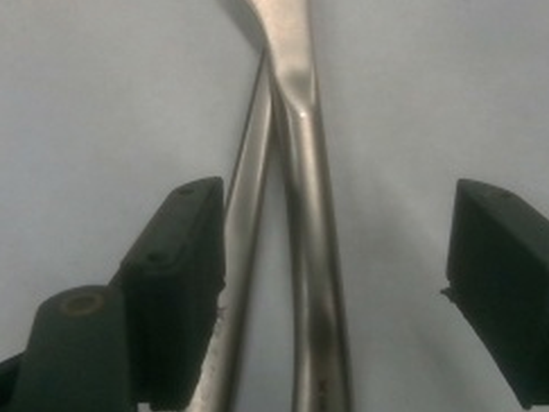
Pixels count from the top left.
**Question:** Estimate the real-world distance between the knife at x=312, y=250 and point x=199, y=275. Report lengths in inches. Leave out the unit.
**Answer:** 2.2

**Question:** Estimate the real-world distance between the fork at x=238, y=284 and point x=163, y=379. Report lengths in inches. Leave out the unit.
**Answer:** 2.3

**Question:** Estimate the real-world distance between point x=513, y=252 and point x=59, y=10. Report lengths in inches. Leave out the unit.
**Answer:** 5.0

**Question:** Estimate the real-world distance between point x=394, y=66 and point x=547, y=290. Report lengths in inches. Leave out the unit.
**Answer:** 3.1

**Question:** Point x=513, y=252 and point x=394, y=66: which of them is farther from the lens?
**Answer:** point x=394, y=66

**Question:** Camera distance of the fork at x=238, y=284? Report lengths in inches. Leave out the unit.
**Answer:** 5.2

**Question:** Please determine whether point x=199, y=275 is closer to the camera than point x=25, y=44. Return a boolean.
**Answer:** true

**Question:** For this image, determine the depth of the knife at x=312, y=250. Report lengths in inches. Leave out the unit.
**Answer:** 5.2

